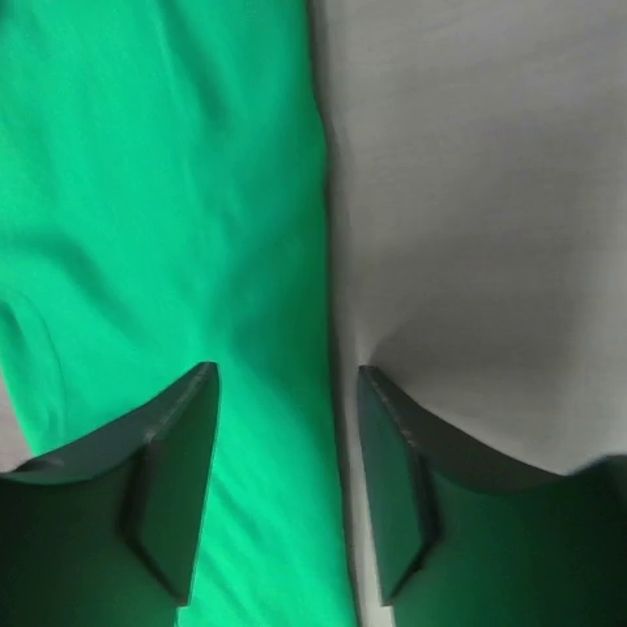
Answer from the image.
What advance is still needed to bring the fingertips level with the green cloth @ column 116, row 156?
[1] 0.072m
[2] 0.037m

1

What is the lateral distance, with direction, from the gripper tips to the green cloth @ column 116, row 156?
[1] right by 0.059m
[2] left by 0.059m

2

